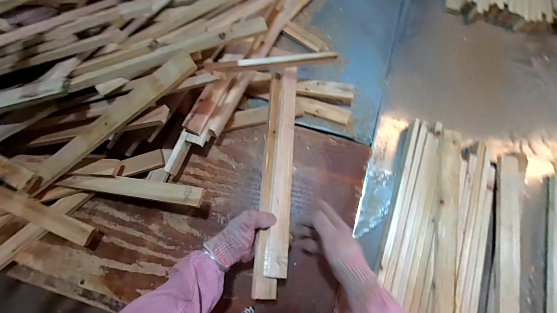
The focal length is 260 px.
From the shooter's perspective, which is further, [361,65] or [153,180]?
[361,65]

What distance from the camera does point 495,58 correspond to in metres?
0.746

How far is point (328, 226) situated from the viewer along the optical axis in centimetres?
45.9

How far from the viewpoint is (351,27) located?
0.755 meters

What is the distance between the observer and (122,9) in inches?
22.68

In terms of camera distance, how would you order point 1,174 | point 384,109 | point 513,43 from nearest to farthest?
point 1,174
point 384,109
point 513,43

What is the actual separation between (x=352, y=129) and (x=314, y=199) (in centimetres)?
20.5

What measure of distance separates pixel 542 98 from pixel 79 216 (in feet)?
3.940

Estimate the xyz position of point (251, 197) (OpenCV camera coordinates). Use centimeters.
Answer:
(-6.5, 9.7, 61.4)

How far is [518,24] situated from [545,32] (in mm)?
83

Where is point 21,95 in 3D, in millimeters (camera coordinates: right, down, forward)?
(-462, -110, 464)

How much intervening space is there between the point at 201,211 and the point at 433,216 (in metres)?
0.514

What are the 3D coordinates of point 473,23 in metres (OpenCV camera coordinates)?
(0.572, -0.390, 0.755)

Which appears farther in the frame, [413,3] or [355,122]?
[413,3]

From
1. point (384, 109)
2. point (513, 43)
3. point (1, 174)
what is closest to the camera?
point (1, 174)

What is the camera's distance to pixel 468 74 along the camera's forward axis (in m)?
0.750

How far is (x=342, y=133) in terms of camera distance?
2.165ft

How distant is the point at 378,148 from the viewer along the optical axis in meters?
0.648

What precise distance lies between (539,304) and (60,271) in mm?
1023

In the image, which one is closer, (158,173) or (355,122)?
(158,173)

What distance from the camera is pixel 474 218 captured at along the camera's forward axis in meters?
0.560

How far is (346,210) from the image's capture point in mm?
598

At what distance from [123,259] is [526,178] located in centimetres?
95.0
